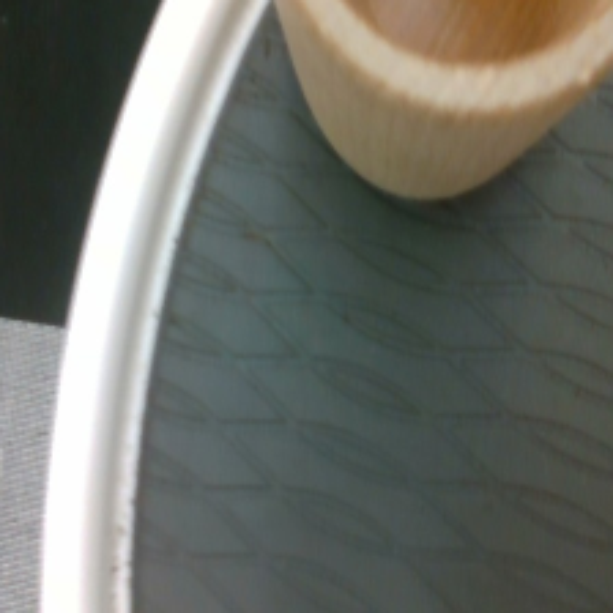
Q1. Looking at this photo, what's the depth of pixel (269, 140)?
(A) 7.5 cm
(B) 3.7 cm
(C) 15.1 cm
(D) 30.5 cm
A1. C

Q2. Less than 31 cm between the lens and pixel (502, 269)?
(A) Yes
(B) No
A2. A

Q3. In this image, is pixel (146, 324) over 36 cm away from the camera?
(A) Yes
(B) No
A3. B

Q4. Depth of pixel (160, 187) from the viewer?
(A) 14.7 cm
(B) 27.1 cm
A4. A

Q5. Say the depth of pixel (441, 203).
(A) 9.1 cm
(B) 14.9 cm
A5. B

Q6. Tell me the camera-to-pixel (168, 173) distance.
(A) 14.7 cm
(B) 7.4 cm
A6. A

